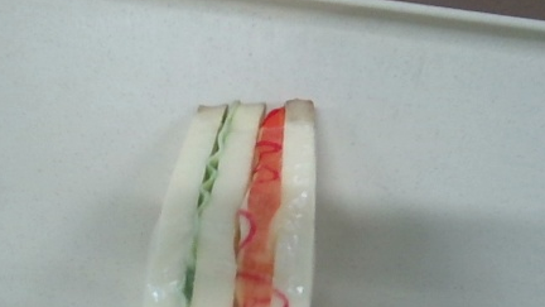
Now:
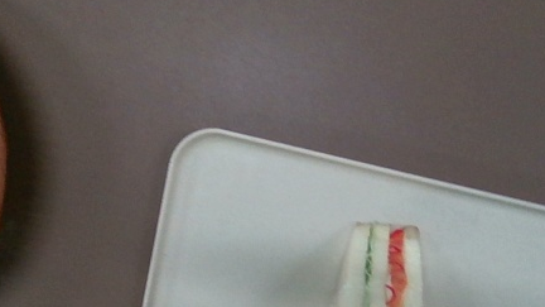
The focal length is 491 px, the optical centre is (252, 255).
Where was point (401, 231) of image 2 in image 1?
[282, 112]
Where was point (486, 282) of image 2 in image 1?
[449, 189]
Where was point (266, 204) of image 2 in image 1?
[27, 88]
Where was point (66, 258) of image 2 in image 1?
out of view
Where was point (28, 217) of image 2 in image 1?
out of view
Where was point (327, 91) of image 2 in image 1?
out of view
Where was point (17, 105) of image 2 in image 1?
out of view
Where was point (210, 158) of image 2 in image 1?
out of view
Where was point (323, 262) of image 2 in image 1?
[151, 186]
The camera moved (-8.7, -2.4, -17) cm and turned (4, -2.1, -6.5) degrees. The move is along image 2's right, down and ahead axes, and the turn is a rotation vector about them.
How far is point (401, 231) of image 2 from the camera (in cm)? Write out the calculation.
Same point in image 1: (282, 112)
Lens distortion: small
With the camera's turn undone = (282, 112) rotated by (-4, 2.1, 6.5) degrees = (313, 153)
Disparity in x = 313 - 401 = -88 px
Pixels from centre = 313 - 252 = 61 px
Depth = (focal length * move right - pixels from centre * move ahead) / disparity = (491 * (-8.7) - 61 * (-17)) / (-88) = (-4271.7 - (-1037)) / (-88) = -3234.7 / (-88) = 36.8 cm
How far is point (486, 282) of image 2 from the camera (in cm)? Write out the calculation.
Same point in image 1: (449, 189)
Lens distortion: small
With the camera's turn undone = (449, 189) rotated by (-4, 2.1, 6.5) degrees = (473, 247)
Disparity in y = 247 - 282 = -35 px
Pixels from centre = 247 - 255 = -8 px
Depth = (focal length * move down - pixels from centre * move ahead) / disparity = (491 * (-2.4) - (-8) * (-17)) / (-35) = (-1178.4 - 136) / (-35) = -1314.4 / (-35) = 37.6 cm
